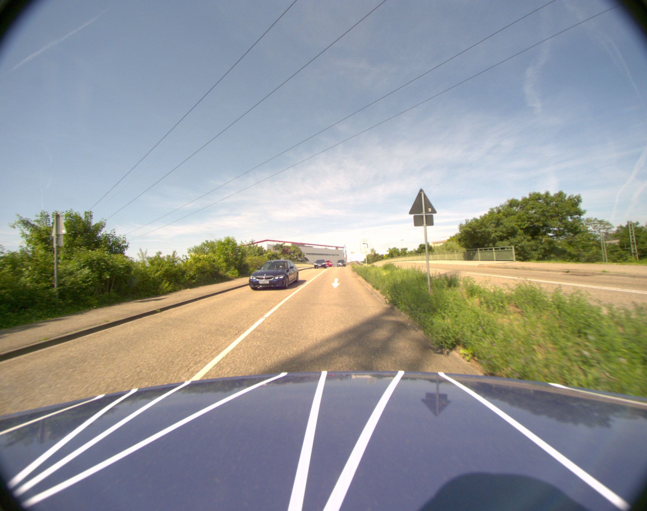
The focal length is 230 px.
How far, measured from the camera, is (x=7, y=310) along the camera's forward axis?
577 cm

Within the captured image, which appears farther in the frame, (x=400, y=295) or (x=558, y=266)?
(x=558, y=266)

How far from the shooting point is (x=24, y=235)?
14878 mm

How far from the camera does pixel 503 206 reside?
2257 cm

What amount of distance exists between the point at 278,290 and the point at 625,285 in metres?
12.6

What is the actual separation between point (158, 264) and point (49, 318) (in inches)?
219

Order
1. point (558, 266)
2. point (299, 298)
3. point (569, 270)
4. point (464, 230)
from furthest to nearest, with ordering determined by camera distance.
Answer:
1. point (464, 230)
2. point (558, 266)
3. point (569, 270)
4. point (299, 298)

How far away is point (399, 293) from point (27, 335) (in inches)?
348

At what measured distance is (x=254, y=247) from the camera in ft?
122

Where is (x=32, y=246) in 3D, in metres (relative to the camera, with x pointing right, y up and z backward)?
(-19.98, 0.76, -15.53)

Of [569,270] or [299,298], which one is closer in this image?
[299,298]

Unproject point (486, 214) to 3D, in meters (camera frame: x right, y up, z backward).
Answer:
(17.45, 4.73, -24.50)

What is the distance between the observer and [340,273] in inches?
814

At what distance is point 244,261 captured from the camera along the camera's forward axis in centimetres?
1989

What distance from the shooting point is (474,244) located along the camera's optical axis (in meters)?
23.4

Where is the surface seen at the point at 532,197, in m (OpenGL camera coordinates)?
(18.44, 5.38, -20.20)

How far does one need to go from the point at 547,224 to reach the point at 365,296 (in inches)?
866

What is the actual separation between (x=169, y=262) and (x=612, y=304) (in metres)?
16.1

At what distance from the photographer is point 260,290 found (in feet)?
39.5

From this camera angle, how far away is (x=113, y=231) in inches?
669

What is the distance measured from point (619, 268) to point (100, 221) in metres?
31.1

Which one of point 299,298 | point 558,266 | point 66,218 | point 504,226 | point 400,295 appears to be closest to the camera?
point 400,295

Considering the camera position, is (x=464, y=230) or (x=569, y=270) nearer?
(x=569, y=270)
